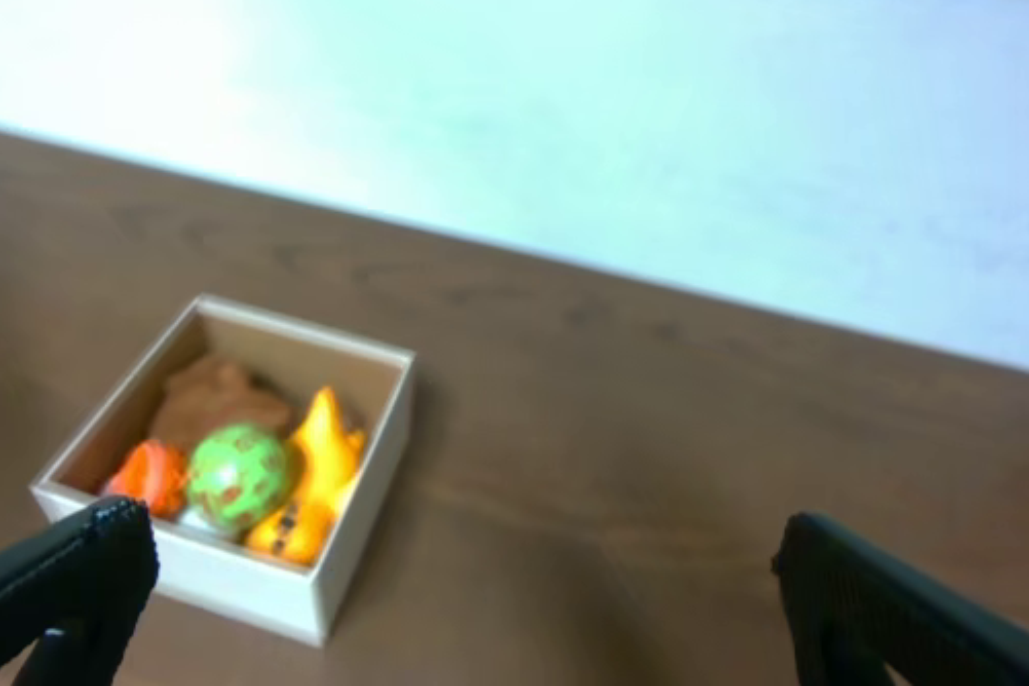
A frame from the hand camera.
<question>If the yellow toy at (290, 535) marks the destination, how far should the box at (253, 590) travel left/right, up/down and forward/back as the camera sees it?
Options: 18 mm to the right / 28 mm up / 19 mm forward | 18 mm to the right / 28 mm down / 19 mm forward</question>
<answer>18 mm to the right / 28 mm up / 19 mm forward</answer>
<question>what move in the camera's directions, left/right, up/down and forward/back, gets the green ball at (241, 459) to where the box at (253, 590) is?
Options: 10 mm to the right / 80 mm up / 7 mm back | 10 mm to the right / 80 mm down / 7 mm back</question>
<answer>10 mm to the right / 80 mm down / 7 mm back</answer>
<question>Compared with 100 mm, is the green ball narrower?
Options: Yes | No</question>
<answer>Yes</answer>
